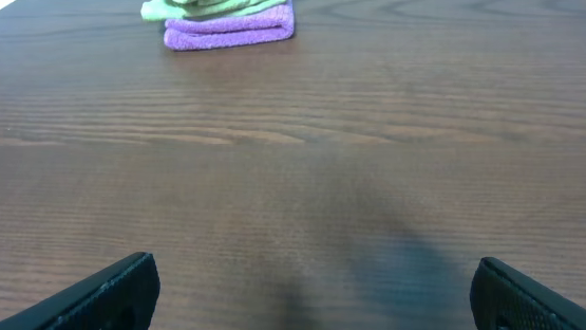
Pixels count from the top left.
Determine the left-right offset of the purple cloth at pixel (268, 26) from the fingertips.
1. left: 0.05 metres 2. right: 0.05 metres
1.
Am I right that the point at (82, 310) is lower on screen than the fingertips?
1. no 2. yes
2.
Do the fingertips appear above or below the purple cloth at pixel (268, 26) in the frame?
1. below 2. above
1.
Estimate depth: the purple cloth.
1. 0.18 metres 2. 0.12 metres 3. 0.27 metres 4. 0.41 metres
4.
